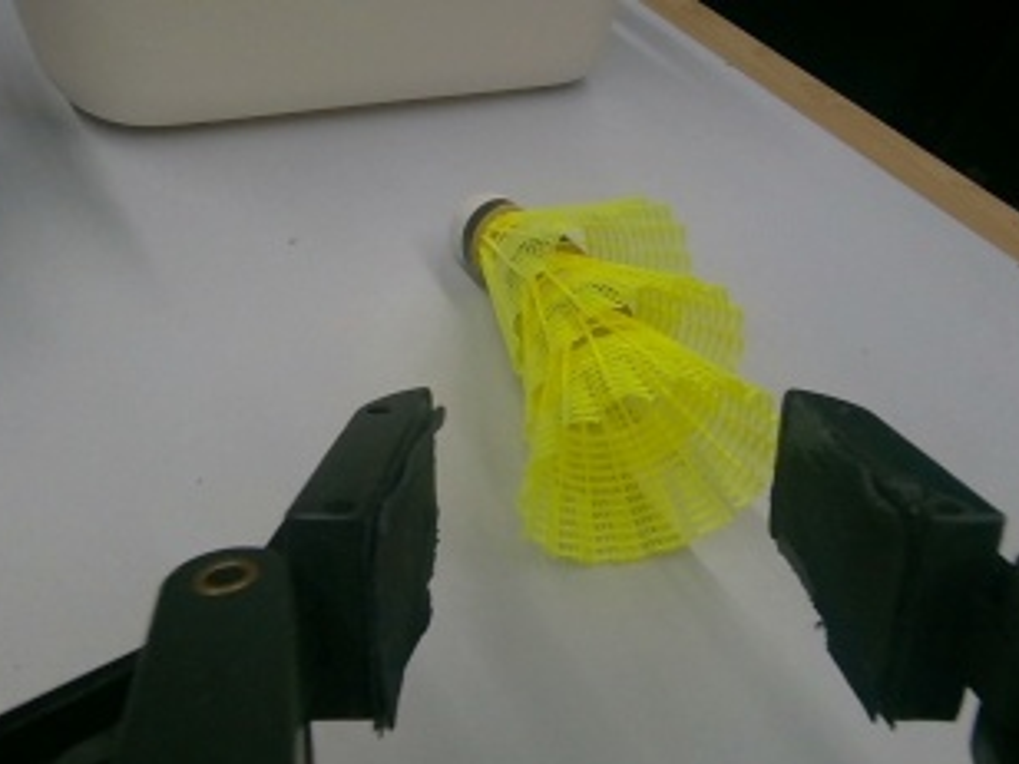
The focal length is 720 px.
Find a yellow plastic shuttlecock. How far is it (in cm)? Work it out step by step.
Pixel: (650, 424)
Edge pixels: (588, 206), (669, 550)
Size in the image = sqrt((669 - 588)^2 + (550 - 206)^2) = 353 px
Physical size ≈ 9.6 cm
Distance from the camera = focal length * physical size / size in the image = 720 * 9.6 / 353 = 19.6 cm
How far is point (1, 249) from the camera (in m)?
0.22
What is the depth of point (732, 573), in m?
0.19
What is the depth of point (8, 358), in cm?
19.1
